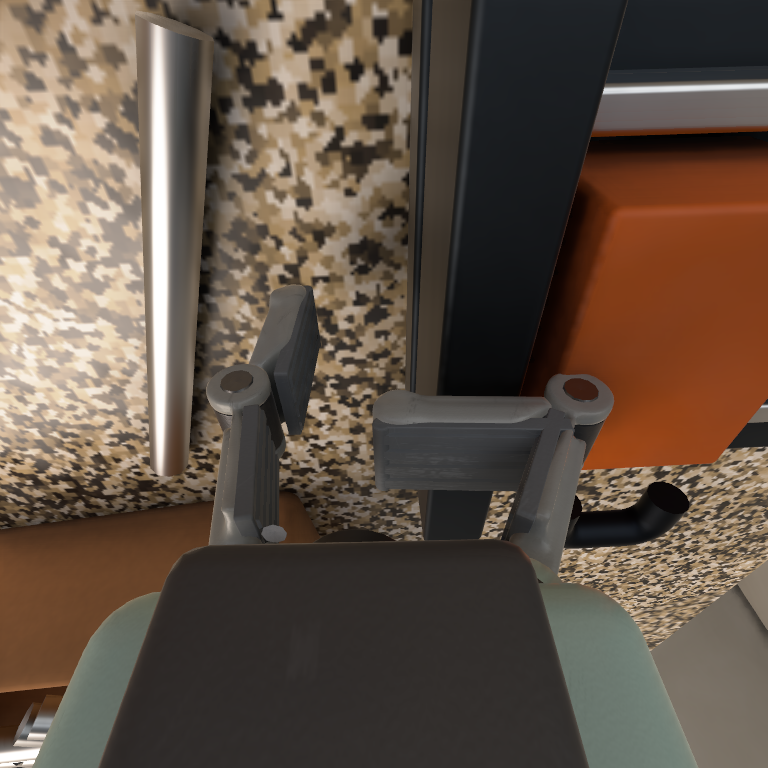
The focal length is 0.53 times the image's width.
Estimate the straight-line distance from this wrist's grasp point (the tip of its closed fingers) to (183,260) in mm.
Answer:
67

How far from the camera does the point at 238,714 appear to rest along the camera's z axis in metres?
0.028

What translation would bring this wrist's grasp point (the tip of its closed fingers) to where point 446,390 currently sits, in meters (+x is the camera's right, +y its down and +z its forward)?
(0.020, 0.016, -0.025)

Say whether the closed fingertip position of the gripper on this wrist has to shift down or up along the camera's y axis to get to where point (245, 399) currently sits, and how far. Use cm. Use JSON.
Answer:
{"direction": "down", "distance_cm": 1.8}

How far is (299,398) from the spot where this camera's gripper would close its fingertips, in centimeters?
3.2

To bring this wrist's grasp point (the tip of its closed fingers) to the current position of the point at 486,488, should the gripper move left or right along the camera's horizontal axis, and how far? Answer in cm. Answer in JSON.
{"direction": "right", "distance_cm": 2.9}

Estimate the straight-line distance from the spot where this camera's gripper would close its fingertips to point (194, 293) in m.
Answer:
0.068

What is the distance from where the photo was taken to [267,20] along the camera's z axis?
4.38 inches

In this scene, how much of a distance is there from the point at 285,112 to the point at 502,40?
83 mm

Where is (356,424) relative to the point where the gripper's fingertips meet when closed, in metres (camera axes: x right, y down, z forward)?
(-0.011, 0.035, 0.082)

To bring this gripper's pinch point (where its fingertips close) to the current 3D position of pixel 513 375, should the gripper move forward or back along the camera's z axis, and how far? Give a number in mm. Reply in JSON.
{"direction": "back", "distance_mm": 27}

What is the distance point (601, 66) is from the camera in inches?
2.58

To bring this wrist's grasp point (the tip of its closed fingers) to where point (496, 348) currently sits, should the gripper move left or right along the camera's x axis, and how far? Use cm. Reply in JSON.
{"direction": "right", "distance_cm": 3.0}

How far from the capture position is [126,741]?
0.027 metres

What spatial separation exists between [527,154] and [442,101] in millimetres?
25

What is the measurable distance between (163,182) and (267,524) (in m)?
0.100

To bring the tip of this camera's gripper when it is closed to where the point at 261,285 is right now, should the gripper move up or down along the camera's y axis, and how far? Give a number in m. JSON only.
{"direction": "up", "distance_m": 0.024}

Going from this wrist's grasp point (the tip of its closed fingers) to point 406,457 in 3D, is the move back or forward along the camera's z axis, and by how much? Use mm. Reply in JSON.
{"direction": "back", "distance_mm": 38}

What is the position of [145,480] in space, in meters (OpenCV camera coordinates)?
(-0.135, 0.055, 0.241)

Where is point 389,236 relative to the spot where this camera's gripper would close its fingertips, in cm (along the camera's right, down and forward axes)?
(0.5, -3.9, 1.6)
